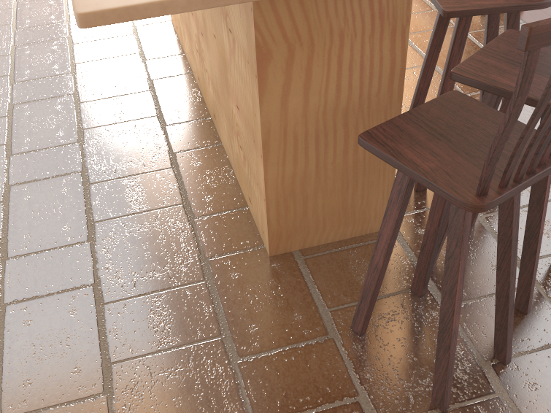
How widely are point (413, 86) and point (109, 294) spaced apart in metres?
2.12

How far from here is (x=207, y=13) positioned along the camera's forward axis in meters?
2.91

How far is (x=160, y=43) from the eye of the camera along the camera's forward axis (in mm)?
4298

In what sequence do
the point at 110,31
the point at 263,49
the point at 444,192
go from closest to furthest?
the point at 444,192
the point at 263,49
the point at 110,31

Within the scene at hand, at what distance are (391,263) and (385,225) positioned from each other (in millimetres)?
668

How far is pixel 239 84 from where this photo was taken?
8.27 ft

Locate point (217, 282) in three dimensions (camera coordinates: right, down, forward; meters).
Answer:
(-0.23, 0.31, 2.57)

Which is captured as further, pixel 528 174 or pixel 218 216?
pixel 218 216

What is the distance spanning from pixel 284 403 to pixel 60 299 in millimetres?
1012

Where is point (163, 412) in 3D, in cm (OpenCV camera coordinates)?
(-37, 68, 212)

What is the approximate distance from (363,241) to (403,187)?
0.89 metres

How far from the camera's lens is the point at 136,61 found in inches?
162

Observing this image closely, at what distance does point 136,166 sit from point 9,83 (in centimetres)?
132

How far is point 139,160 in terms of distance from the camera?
128 inches

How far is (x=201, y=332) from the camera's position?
2.38 m

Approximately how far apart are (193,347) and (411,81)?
2173 mm

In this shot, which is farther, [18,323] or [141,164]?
[141,164]

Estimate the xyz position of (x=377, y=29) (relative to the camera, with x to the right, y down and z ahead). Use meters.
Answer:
(0.34, -0.59, 2.18)

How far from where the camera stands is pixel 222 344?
2.33m

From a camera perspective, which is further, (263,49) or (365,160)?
(365,160)

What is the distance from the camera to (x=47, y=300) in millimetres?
2537

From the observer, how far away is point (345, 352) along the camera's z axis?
228 centimetres

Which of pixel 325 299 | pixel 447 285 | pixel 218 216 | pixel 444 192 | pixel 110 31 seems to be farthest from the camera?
pixel 110 31
